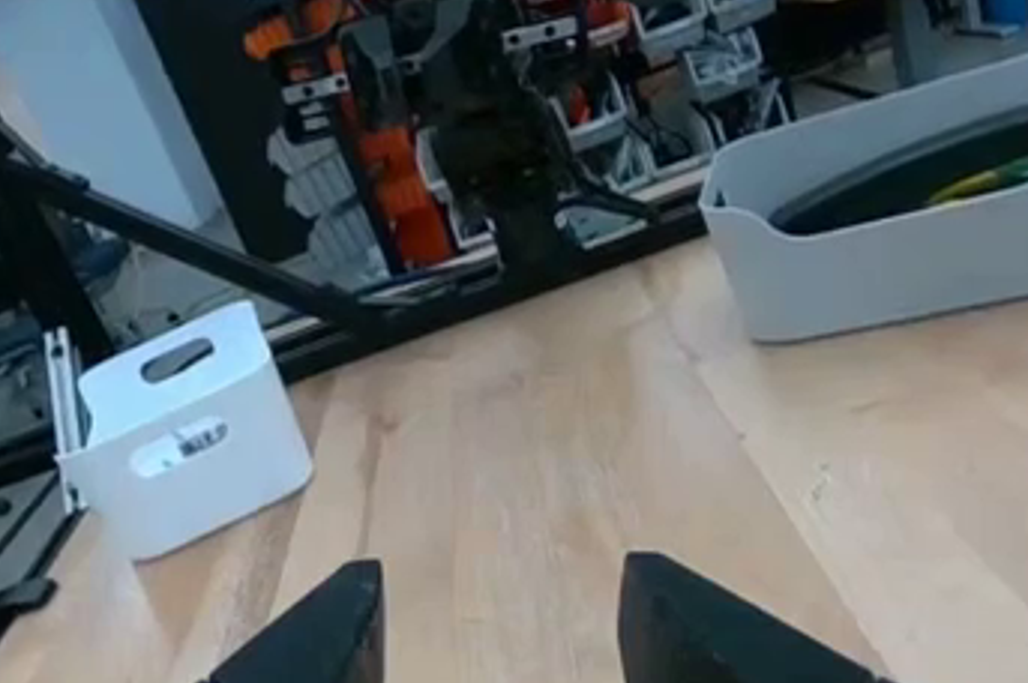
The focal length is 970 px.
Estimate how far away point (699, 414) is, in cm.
48.1
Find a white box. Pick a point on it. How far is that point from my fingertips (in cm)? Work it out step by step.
Where the fingertips would meet: at (500, 591), depth ≈ 10.9 cm
White box: at (193, 456), depth ≈ 55.3 cm
Ahead = object depth − fingertip depth = 55.3 − 10.9 = 44.4 cm
Right of the fingertips ≈ -13.2 cm
Down from the fingertips ≈ -0.1 cm
Straight-line distance = √(ahead² + right² + down²) = √(44.4² + (-13.2)² + (-0.1)²) = 46.3 cm
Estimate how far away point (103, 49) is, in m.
4.775
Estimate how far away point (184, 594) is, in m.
0.523
